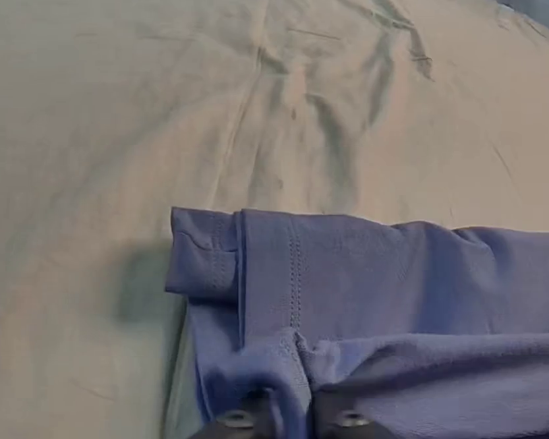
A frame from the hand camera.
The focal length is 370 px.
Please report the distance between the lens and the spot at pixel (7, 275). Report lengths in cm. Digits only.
13.4
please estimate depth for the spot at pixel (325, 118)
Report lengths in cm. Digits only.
24.6
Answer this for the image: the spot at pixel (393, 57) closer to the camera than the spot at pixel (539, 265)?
No
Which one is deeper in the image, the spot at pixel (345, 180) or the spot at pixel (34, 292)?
spot at pixel (345, 180)
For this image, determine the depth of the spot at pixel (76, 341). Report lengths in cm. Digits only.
12.5
